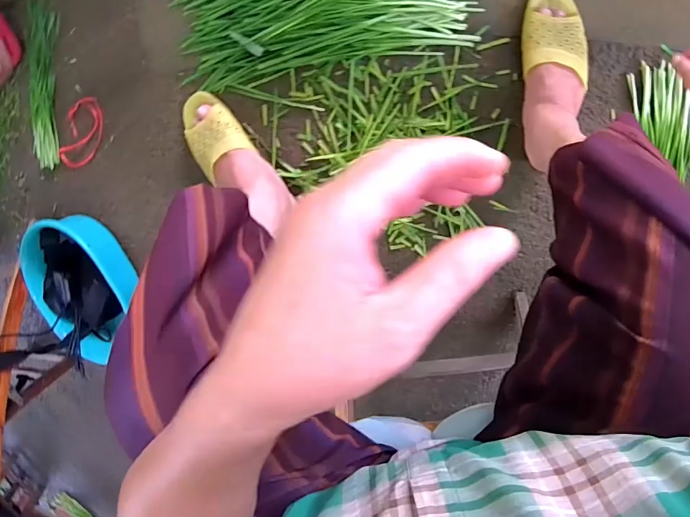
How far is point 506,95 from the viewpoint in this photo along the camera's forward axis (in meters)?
0.566

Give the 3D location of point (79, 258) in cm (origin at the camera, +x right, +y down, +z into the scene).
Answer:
(-54.8, 0.7, 78.0)

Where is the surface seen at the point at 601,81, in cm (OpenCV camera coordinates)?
(36.8, -26.4, 52.9)

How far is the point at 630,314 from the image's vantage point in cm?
22.0

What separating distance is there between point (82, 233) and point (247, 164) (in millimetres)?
379

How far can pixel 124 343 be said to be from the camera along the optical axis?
0.287 meters

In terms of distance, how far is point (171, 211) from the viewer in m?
0.398

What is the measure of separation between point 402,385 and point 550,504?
66.7 centimetres

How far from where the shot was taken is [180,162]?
696 mm

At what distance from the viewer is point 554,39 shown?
481 mm

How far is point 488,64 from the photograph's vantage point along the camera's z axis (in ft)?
1.804

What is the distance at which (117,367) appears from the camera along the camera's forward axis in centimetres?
27.8

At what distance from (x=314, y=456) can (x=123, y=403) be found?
6.36 inches

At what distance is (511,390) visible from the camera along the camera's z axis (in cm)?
37.0

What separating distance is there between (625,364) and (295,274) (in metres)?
0.203

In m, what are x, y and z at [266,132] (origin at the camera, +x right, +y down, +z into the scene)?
(-0.126, -0.189, 0.651)
